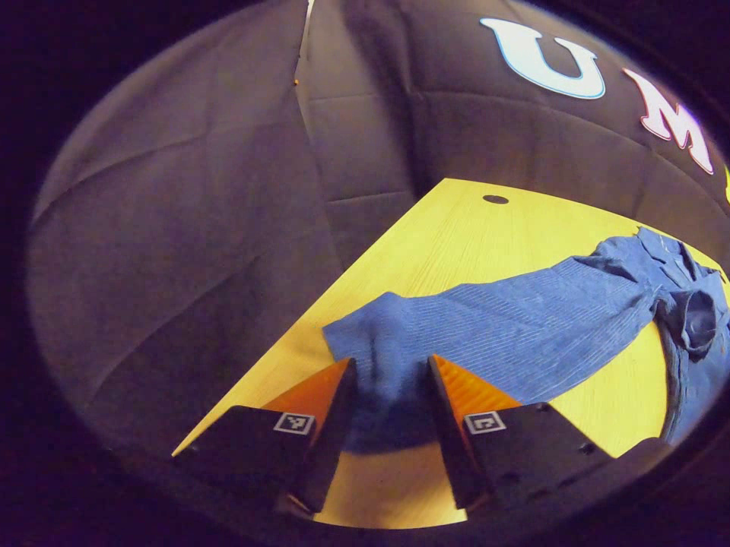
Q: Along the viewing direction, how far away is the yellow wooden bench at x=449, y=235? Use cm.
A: 31.3
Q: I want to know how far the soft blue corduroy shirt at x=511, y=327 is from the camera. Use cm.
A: 16.2
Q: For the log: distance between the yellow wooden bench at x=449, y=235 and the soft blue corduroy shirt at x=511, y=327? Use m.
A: 0.186
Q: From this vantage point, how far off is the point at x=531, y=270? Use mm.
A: 226
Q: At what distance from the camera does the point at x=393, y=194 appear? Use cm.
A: 69.7
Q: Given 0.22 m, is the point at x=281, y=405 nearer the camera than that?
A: Yes
